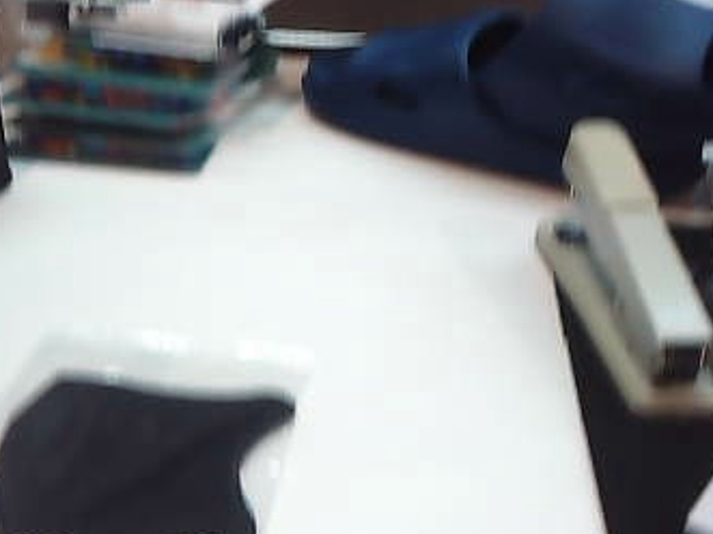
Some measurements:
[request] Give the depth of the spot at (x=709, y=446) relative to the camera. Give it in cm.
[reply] 37.9 cm
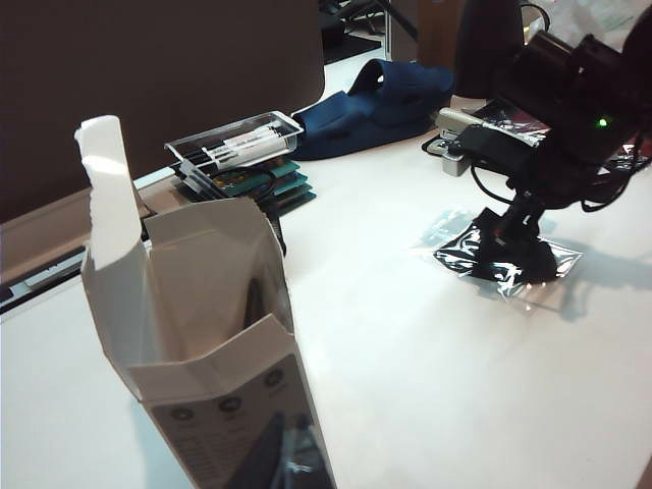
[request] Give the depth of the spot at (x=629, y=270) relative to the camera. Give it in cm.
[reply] 49.0 cm
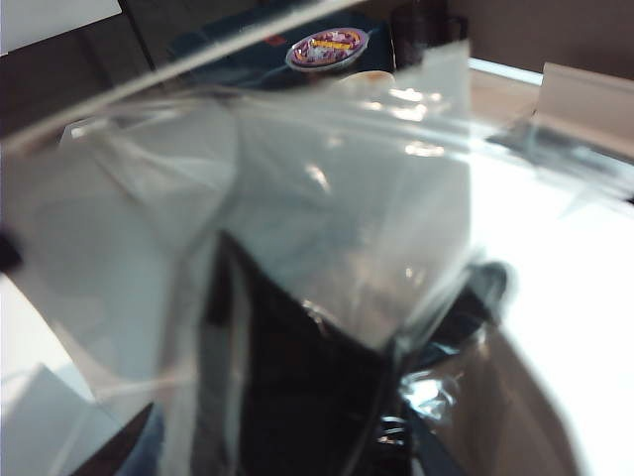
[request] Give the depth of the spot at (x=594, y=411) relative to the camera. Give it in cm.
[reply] 27.0 cm
